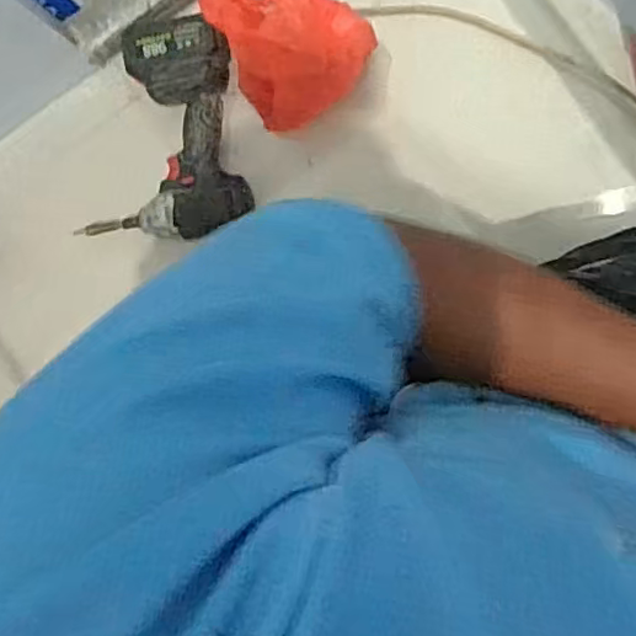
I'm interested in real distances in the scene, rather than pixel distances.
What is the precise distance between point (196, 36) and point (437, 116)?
29.8cm

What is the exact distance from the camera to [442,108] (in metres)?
0.80

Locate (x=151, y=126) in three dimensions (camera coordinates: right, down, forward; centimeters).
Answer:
(-20.5, -24.0, 82.6)

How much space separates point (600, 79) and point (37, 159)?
67.5 centimetres

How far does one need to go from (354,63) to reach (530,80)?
0.711ft

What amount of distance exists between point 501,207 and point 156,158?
1.377 feet

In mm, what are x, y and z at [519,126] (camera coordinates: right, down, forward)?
(235, -228, 797)

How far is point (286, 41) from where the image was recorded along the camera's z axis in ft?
2.21

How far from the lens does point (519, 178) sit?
2.656ft

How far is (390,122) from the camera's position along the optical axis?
32.07 inches

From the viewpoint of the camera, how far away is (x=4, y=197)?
830mm

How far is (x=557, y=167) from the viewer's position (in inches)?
31.48

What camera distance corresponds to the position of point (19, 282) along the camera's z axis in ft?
2.78

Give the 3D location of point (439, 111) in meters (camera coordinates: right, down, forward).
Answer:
(0.145, -0.249, 0.804)

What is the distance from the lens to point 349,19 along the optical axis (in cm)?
71.2

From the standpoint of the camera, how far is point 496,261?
387 millimetres

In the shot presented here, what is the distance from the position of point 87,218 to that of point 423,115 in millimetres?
430
